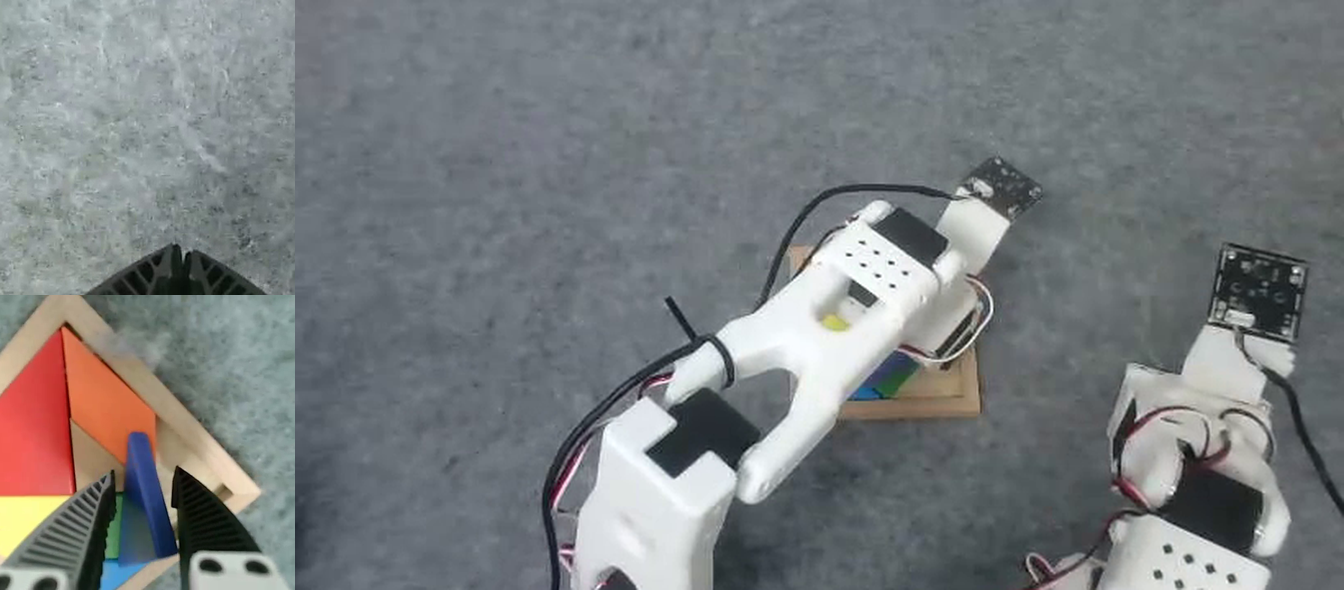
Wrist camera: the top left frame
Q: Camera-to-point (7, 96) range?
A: That's 8.6 inches.
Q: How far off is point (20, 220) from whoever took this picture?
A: Estimated at 8.1 inches.
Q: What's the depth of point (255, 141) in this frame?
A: 8.2 inches.
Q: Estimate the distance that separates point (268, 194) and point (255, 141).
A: The distance is about 0.9 inches.
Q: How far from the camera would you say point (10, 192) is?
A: It's about 8.2 inches away.
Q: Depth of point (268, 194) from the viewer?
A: Depth: 7.9 inches.
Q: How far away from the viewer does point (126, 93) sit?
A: Approximately 8.5 inches.
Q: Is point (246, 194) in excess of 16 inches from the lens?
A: No.
